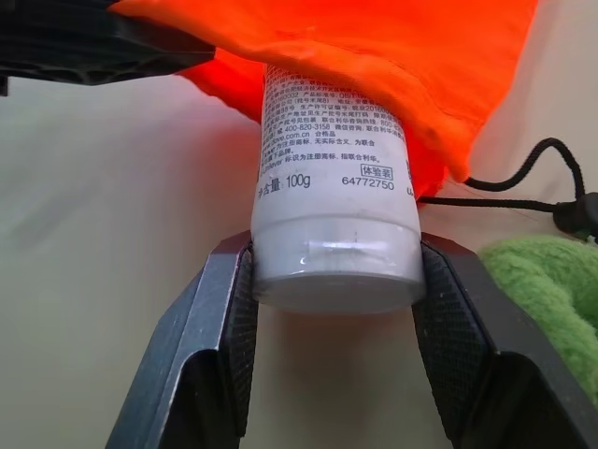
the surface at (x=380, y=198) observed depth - 7.7 centimeters
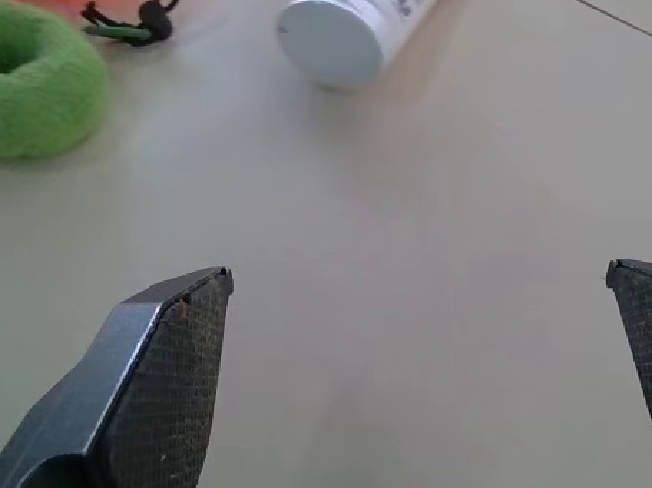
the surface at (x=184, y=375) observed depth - 7.9 centimeters
